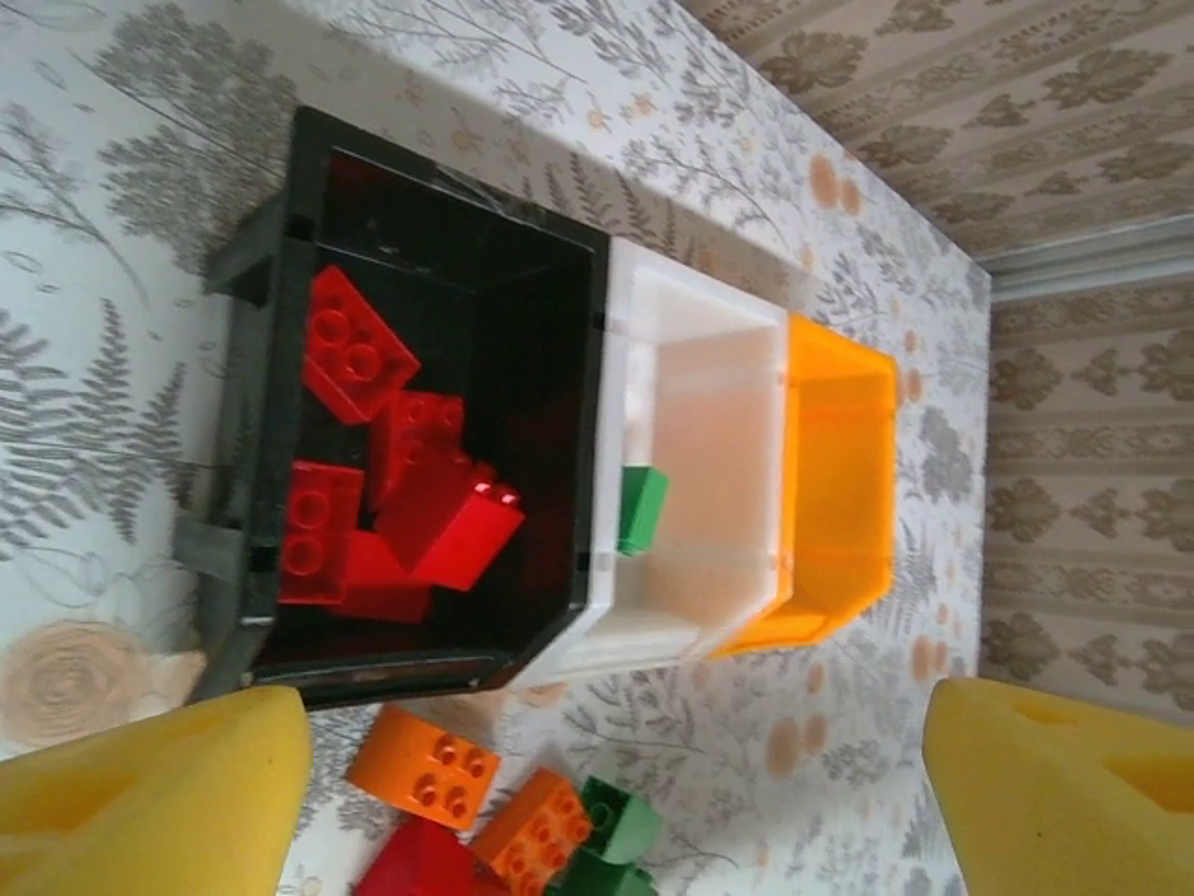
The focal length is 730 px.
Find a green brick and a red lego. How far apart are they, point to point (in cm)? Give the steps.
Green brick: at (644, 486), depth ≈ 35.1 cm
Red lego: at (325, 493), depth ≈ 25.5 cm
Offset in the image plane ≈ 11.7 cm
Depth offset = 35.1 - 25.5 = 9.6 cm
Straight-line distance = sqrt(offset in the image plane^2 + depth offset^2) = sqrt(11.7^2 + 9.6^2) = 15.1 cm
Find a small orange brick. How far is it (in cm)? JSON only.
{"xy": [416, 766], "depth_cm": 28.1}
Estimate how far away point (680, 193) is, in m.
0.427
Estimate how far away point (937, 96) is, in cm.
52.0
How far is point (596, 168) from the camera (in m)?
0.380
